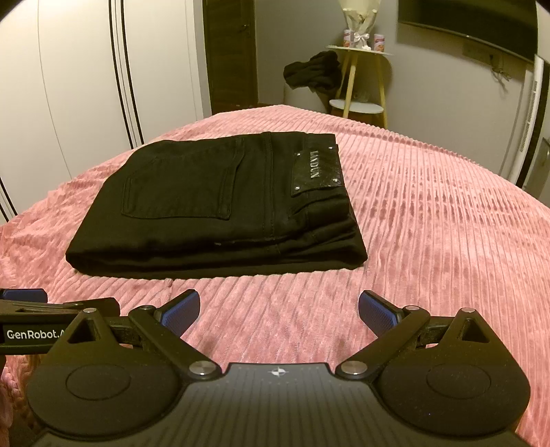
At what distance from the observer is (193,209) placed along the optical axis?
26.8 centimetres

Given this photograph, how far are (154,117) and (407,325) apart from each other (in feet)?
4.72

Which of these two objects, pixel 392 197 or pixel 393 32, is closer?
pixel 392 197

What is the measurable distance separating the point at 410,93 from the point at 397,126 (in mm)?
283

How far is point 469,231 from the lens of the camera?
0.942 ft

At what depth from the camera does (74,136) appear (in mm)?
883

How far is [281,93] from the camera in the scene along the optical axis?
2.15m

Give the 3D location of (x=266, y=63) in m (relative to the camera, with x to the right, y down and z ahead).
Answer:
(-0.088, -1.608, 2.046)

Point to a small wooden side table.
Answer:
(361, 69)

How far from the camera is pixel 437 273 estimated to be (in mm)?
243

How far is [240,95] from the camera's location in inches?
91.87

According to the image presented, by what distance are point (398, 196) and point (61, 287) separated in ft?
1.55

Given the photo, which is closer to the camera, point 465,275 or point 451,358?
point 451,358

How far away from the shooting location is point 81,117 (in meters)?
0.86

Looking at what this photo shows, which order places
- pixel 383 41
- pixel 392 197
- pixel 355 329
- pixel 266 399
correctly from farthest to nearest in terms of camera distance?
pixel 383 41 → pixel 392 197 → pixel 355 329 → pixel 266 399

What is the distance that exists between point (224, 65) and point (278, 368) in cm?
279.2

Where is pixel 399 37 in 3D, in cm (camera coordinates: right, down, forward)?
(85.3, -136.4, 124.7)

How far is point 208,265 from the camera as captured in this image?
0.26 m

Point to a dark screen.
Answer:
(474, 27)
